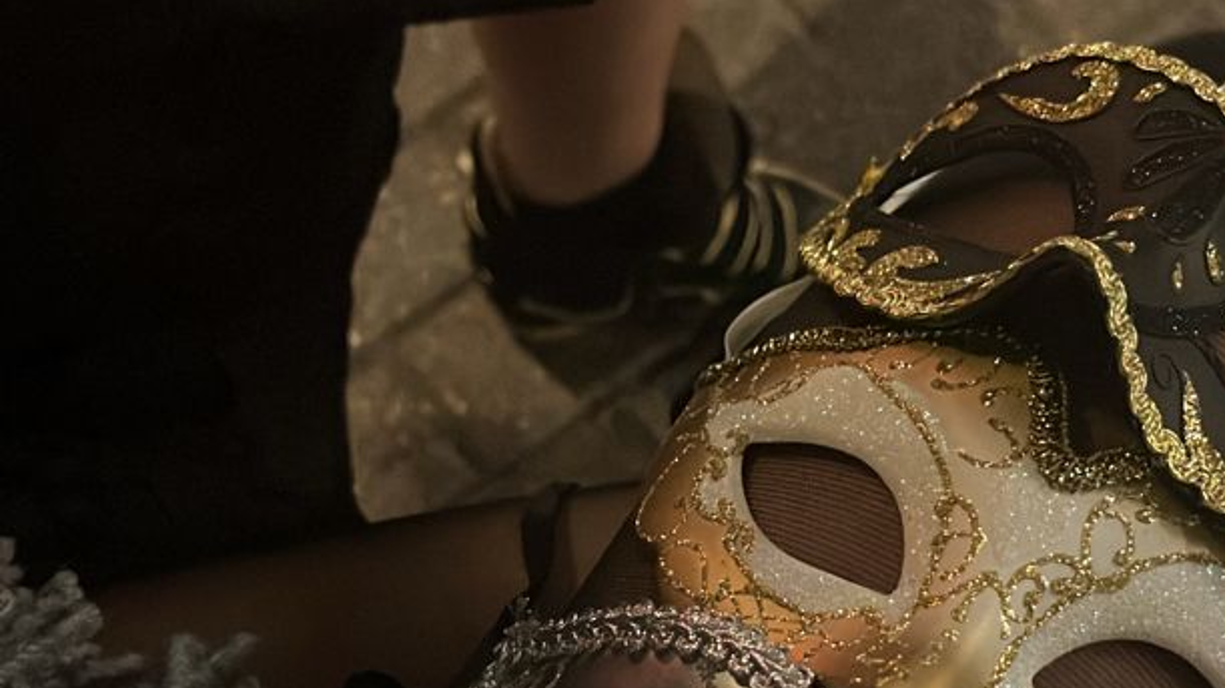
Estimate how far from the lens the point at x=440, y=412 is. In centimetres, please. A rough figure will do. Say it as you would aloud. one hundred forty-four centimetres
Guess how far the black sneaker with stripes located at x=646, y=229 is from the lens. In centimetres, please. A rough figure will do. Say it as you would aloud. one hundred thirty-six centimetres
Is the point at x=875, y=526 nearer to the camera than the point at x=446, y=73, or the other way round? the point at x=875, y=526
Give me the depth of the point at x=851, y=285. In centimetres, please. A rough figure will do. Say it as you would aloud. eighty-seven centimetres
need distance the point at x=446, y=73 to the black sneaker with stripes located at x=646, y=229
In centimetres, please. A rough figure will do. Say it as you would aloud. nineteen centimetres
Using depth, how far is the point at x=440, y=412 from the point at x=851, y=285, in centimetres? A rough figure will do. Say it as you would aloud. sixty centimetres
